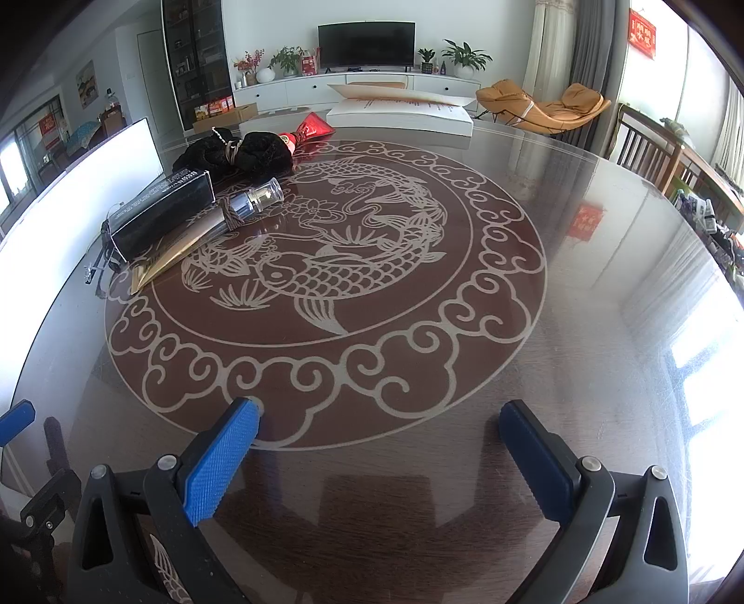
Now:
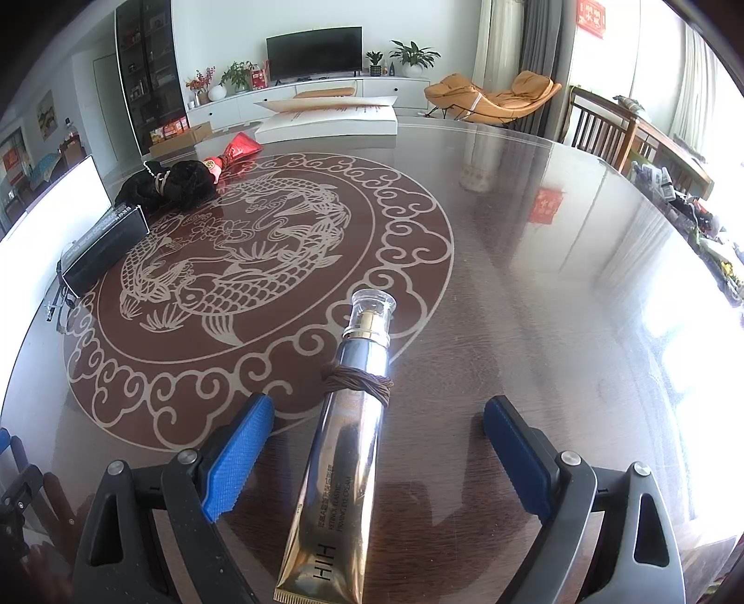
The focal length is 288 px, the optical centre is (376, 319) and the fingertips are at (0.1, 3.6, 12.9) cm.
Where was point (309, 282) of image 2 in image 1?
[417, 276]
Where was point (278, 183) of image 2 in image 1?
[362, 168]
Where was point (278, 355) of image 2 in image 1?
[390, 350]
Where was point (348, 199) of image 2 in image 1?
[441, 195]
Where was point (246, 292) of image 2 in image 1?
[346, 278]
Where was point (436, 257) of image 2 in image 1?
[533, 268]
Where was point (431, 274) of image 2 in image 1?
[529, 284]
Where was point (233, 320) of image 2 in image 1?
[333, 306]
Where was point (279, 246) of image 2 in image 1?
[377, 233]
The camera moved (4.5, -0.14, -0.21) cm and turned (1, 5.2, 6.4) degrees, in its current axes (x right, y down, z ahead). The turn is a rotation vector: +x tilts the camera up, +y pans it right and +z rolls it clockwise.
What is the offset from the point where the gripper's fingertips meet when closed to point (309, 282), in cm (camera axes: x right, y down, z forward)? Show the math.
Match in image 1: (417, 276)
Lens distortion: small
Corrected for the turn = (417, 276) rotated by (-1, -5.2, -6.4) degrees = (386, 279)
Disparity in x = 386 − 309 = 77 px
Pixels from centre = 386 − 376 = 10 px
Depth = (focal length × move right − pixels from centre × move ahead) / disparity = (288 × 4.5 − 10 × (-0.21)) / 77 = (1296 − (-2.1)) / 77 = 1298.1 / 77 = 16.9 cm
Right of the camera = (x − centre x) × depth / focal length = (309 − 376) × 16.9 / 288 = -3.9 cm
Down from the camera = (y − centre y) × depth / focal length = (282 − 319) × 16.9 / 288 = -2.2 cm
Offset = (right, down, depth) − fingertips = (-3.9, -2.2, 16.9) − (0.1, 3.6, 12.9) = (-4.0, -5.8, 4.0) cm
Between the fingers? no
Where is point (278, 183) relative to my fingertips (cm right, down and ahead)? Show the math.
Match in image 1: (362, 168)
Lens distortion: too large to triangulate
Depth by eye ≈ 24.9 cm
Right of the camera ≈ -9.7 cm
Down from the camera ≈ -13.4 cm
Offset = (right, down, depth) − fingertips = (-9.7, -13.4, 24.9) − (0.1, 3.6, 12.9) = (-9.8, -17.0, 12.0) cm
Between the fingers? no
